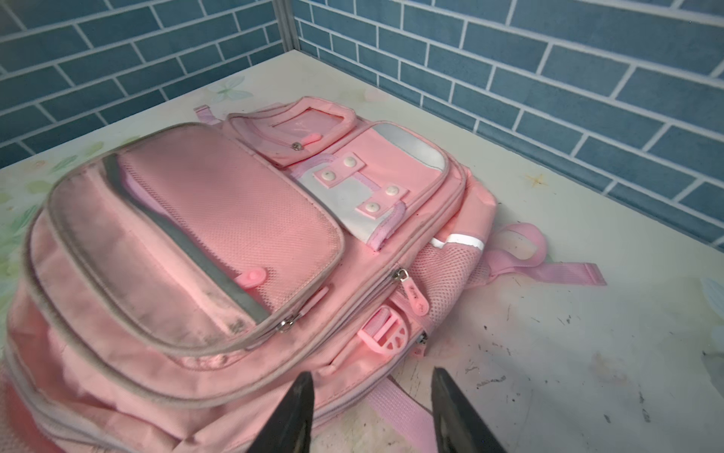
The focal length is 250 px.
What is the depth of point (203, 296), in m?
0.17
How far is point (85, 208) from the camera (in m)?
0.20
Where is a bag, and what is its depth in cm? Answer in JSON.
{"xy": [265, 246], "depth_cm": 20.3}
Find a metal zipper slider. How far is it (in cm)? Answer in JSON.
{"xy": [418, 302], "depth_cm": 20.9}
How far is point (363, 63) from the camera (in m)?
0.57
